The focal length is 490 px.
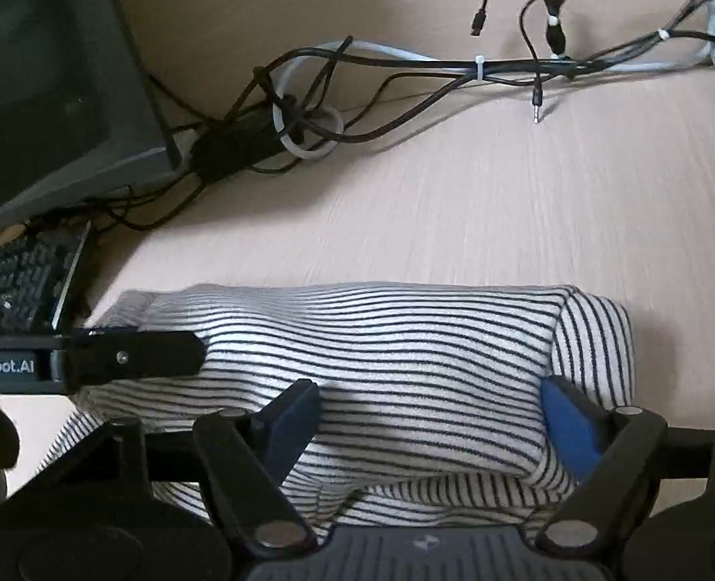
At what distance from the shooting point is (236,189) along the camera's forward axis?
0.42 metres

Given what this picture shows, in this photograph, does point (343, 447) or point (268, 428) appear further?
point (343, 447)

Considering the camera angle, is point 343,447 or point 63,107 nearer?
point 343,447

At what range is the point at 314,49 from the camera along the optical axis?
1.054ft

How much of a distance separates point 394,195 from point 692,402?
22.7 centimetres

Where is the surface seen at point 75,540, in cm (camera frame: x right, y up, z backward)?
(-3.8, -3.3, -5.2)

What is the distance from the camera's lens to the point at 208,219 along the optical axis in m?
0.41

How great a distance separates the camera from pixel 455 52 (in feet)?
1.22

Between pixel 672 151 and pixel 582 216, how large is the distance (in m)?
0.09

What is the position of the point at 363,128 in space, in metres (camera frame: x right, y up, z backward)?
(0.003, 0.139, -0.415)

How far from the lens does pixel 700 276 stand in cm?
19.2

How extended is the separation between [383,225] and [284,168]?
0.461ft

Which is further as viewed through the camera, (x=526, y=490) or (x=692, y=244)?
(x=692, y=244)

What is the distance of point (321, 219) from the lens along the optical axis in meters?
0.34

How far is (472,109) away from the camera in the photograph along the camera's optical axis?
14.77 inches

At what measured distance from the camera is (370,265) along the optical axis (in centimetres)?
28.5

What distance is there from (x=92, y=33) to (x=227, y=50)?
0.729 ft
